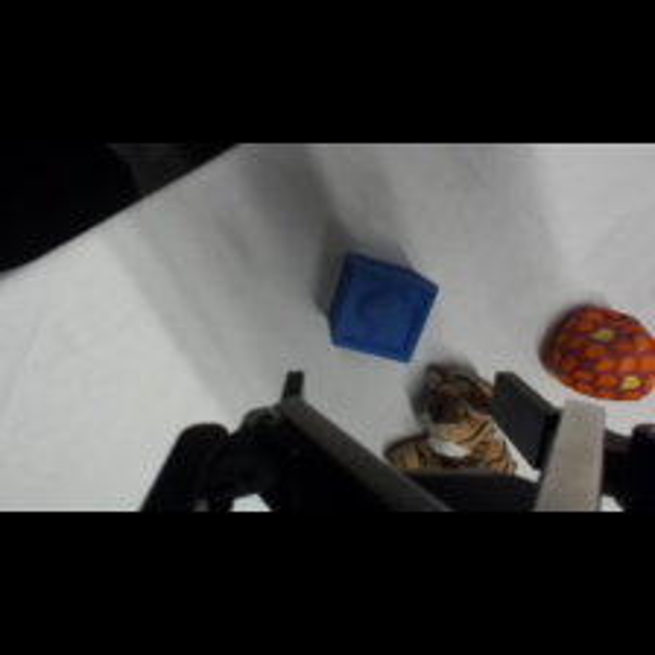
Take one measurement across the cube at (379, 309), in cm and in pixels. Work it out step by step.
Actual size ≈ 6.0 cm
Edges: (368, 351), (393, 264)
Size in pixels = √((393 - 368)² + (351 - 264)²) = 91 px
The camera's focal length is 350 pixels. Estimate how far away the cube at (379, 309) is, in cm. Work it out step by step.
Distance = focal length · actual size / size in pixels = 350 · 6.0 / 91 = 23.1 cm
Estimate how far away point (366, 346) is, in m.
0.237
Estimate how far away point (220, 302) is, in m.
0.274
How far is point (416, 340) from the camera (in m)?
0.239
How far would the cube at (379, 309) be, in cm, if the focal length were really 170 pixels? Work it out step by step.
Distance = focal length · actual size / size in pixels = 170 · 6.0 / 91 = 11.2 cm
